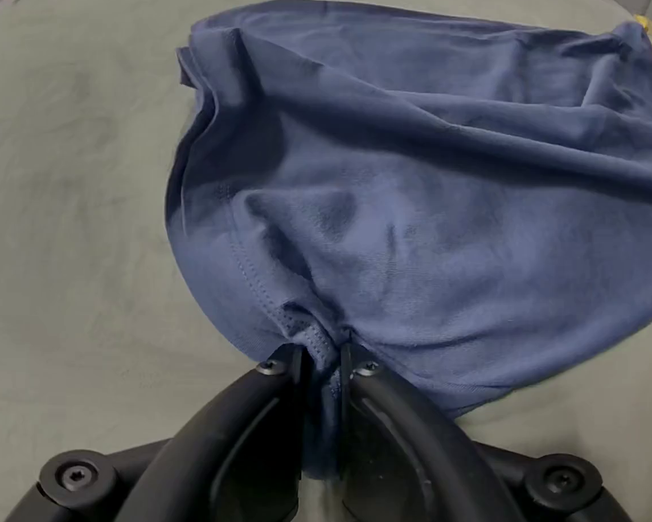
> Between pixel <66, 172> and pixel <410, 4>, which is at greater depth?
pixel <410, 4>
> Taking depth into account, what's the distance between pixel <46, 89> and pixel <113, 161>? In cm, please.
11.7
> Pixel <113, 161> or pixel <46, 89>: which one is nearer the camera?
pixel <113, 161>
> please estimate depth for pixel <58, 118>
In cm, please.
13.2
> Along the viewing direction, how far away is pixel <62, 174>? In cm, please.
11.8
> How long would a straight line from pixel <62, 174> to pixel <66, 172> be? In cm, please.
0.3
> Give an estimate of the distance between pixel <410, 4> and pixel <70, 130>. In cm, please.
28.2
> Checking: how far is pixel <70, 130> from my camera right now? In cm, please.
12.9
